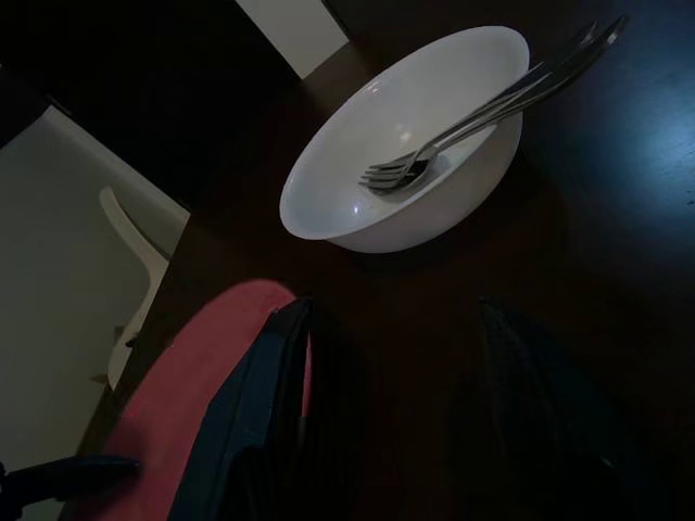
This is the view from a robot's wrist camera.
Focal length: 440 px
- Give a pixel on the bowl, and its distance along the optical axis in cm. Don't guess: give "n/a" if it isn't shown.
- (406, 141), 28.0 cm
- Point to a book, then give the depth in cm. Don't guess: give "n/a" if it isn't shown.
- n/a
